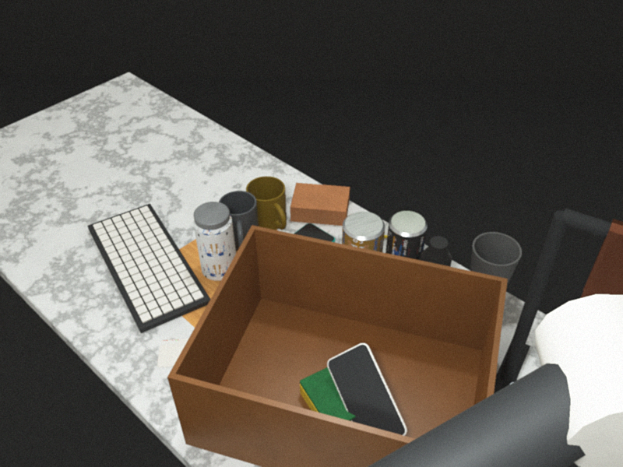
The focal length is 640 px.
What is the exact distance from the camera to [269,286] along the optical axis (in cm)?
110.8

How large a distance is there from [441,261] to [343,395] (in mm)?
288

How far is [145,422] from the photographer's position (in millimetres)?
985

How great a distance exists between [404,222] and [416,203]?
5.254ft

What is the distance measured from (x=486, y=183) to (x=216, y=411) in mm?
2167

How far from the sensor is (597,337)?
47.7cm

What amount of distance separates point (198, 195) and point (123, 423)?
94.3 cm

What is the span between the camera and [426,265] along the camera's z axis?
37.95 inches

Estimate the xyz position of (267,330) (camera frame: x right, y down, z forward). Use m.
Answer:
(-0.074, 0.163, 1.086)

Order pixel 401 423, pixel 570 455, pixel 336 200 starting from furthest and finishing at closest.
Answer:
pixel 336 200, pixel 401 423, pixel 570 455

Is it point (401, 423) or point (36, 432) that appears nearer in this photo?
point (401, 423)

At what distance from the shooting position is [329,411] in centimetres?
93.7

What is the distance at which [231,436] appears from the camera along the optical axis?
2.880 feet

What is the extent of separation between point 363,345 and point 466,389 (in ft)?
0.61

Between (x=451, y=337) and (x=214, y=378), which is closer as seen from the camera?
(x=214, y=378)

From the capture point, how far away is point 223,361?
1.00 metres

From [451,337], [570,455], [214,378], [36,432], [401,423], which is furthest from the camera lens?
[36,432]

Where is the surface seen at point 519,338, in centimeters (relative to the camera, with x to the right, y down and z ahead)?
(29.9, 15.1, 92.4)

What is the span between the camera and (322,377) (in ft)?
3.21

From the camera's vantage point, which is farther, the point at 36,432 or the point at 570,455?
the point at 36,432

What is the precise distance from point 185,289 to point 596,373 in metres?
0.80

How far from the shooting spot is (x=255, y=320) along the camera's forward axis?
3.616 ft

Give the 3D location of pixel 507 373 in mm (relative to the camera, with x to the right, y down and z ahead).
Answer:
(299, 213, 983)
